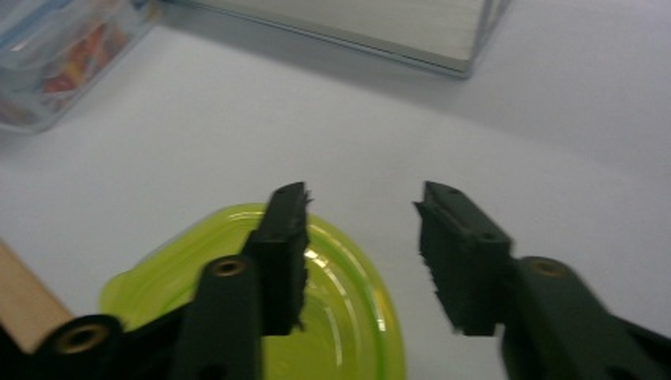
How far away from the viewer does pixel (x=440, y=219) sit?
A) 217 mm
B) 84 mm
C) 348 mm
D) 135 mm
B
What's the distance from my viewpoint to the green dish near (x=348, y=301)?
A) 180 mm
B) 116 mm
A
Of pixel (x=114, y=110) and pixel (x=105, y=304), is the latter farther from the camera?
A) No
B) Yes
A
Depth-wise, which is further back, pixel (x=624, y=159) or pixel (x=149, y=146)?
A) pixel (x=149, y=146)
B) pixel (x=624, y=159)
A
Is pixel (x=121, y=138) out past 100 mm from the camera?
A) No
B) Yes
B
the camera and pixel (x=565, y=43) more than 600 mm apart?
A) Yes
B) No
B
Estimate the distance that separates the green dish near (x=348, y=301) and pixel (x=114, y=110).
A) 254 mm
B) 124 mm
A
